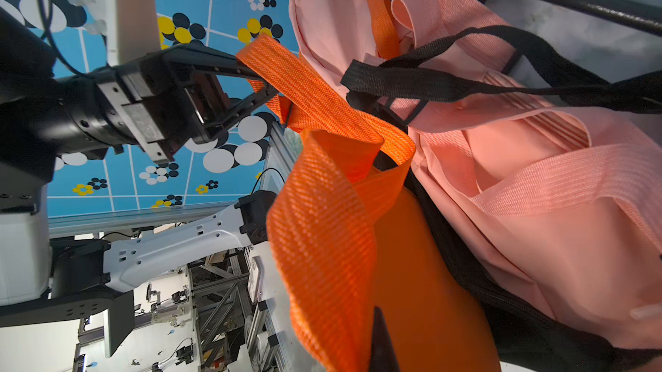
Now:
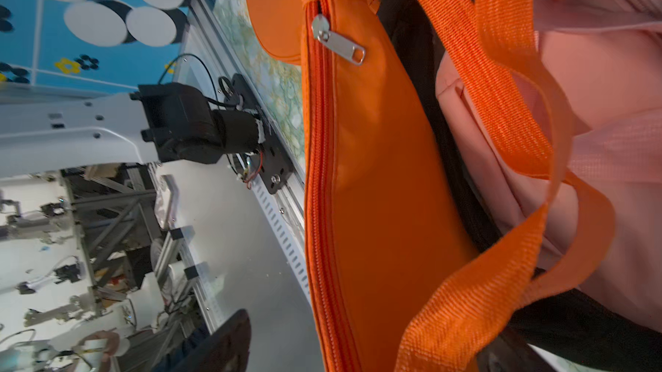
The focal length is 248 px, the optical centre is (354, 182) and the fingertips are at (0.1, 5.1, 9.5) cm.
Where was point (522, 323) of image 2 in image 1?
[510, 348]
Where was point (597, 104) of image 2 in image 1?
[503, 167]
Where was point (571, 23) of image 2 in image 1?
[473, 122]
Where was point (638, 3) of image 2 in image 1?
[515, 103]
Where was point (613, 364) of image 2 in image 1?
[571, 371]
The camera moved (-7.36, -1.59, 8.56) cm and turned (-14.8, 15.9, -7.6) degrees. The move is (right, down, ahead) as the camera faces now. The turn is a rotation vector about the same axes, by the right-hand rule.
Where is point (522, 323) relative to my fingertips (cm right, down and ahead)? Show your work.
Same point in image 1: (510, 348)
Lens distortion: small
Corrected for the turn = (510, 348) rotated by (14.8, -15.9, 7.6) degrees = (400, 266)
Parallax in x = 400 - 522 = -122 px
Pixels from centre = 400 - 354 = 46 px
Depth = (focal length × move right - pixels from centre × move ahead) / parallax = (248 × (-7.36) - 46 × 8.56) / (-122) = (-1825.28 - 393.76) / (-122) = -2219.04 / (-122) = 18.2 cm
Right of the camera ≈ 12.3 cm
Down from the camera ≈ 9.7 cm
From the fingertips = (right, down, depth) - fingertips = (12.3, 9.7, 18.2) - (0.1, 5.1, 9.5) = (12.2, 4.6, 8.7) cm
Between the fingers? no
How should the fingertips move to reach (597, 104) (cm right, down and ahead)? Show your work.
Same point in image 1: (503, 167)
Lens distortion: small
Corrected for the turn = (503, 167) rotated by (14.8, -15.9, 7.6) degrees = (429, 120)
Parallax in x = 429 - 597 = -168 px
Pixels from centre = 429 - 354 = 75 px
Depth = (focal length × move right - pixels from centre × move ahead) / parallax = (248 × (-7.36) - 75 × 8.56) / (-168) = (-1825.28 - 642) / (-168) = -2467.28 / (-168) = 14.7 cm
Right of the camera ≈ 14.4 cm
Down from the camera ≈ -4.3 cm
From the fingertips = (right, down, depth) - fingertips = (14.4, -4.3, 14.7) - (0.1, 5.1, 9.5) = (14.3, -9.4, 5.2) cm
Between the fingers? no
